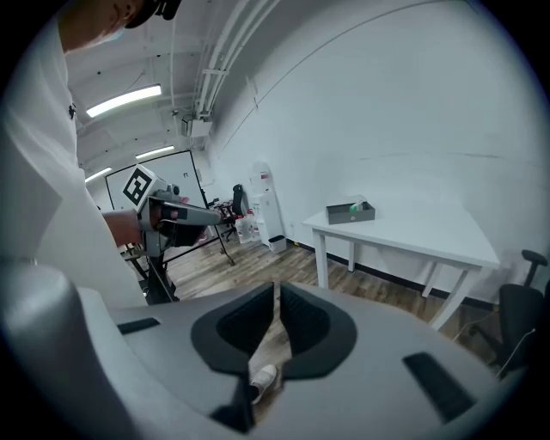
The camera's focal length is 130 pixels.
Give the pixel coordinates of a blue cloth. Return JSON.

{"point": null}

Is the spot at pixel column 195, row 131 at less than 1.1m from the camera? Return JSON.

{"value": false}

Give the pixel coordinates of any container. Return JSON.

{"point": [349, 214]}

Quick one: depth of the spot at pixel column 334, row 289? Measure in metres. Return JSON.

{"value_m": 1.03}

